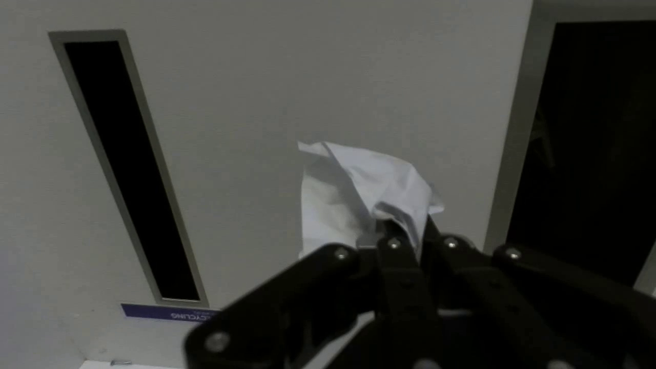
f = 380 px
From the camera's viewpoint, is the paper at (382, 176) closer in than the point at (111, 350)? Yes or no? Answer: yes
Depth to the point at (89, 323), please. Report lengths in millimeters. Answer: 516 millimeters
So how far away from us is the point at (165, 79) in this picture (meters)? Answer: 0.317 meters
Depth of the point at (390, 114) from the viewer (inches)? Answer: 12.0 inches
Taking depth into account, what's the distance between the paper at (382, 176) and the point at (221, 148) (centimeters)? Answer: 22.4 centimeters
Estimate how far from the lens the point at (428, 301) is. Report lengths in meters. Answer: 0.092 meters
